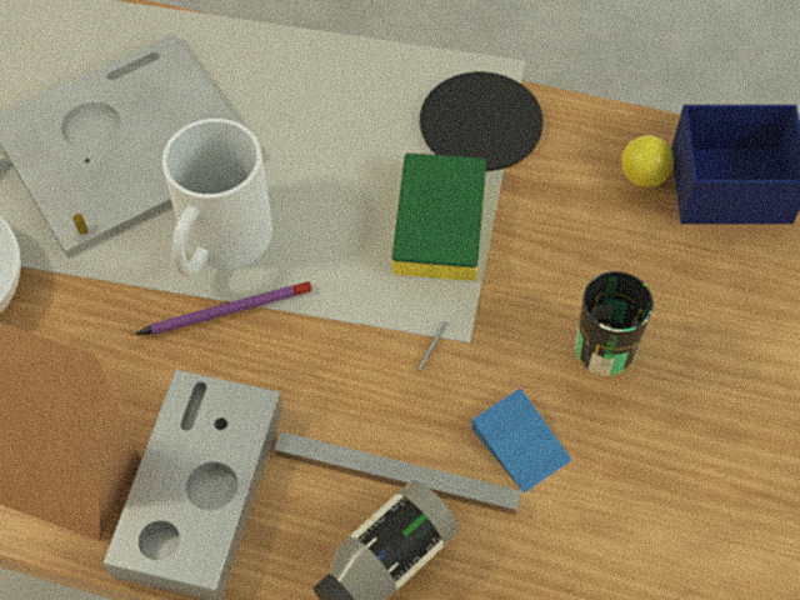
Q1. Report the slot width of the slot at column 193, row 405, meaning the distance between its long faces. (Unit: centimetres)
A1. 1

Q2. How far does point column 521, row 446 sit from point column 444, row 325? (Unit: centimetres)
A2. 11

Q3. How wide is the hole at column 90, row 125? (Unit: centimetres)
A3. 5

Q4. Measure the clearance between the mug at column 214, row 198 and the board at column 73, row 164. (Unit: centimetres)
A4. 1

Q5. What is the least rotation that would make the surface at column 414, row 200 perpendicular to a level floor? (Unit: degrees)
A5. 90

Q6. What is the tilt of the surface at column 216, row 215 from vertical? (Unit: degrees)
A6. 0

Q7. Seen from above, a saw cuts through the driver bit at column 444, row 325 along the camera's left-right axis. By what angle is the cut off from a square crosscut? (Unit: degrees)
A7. 26

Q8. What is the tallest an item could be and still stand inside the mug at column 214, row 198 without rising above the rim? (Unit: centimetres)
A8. 9

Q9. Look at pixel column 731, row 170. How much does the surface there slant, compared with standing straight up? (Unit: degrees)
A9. 90

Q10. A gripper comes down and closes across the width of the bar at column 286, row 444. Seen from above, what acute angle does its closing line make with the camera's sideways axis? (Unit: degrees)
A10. 74

